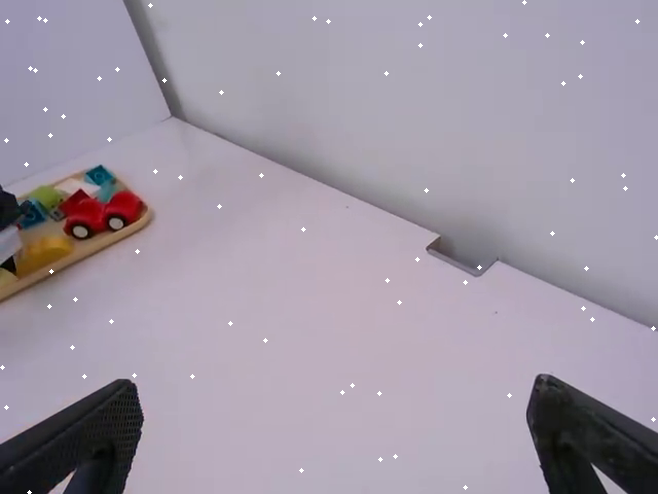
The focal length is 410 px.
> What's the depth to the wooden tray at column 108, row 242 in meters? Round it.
0.52
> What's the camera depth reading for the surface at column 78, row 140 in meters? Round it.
0.80
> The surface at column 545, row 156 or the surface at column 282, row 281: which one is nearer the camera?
surface at column 545, row 156
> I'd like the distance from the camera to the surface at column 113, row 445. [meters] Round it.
0.08
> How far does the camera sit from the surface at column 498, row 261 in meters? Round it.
0.39
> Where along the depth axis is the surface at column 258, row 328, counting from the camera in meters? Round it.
0.37
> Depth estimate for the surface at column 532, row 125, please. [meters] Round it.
0.32
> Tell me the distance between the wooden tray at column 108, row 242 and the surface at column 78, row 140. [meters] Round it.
0.41
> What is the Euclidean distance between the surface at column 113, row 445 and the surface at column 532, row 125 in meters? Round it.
0.34
